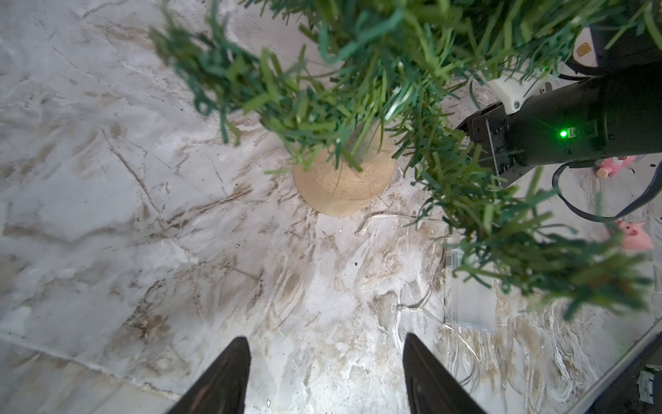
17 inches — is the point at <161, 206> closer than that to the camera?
Yes

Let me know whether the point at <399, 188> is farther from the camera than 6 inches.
Yes

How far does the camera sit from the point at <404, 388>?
Roughly 8.8 inches

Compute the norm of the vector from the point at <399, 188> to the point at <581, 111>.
Roughly 6.1 inches

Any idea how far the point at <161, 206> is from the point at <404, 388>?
Roughly 10.9 inches

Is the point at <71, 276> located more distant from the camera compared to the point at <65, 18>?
No

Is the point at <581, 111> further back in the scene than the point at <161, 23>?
No

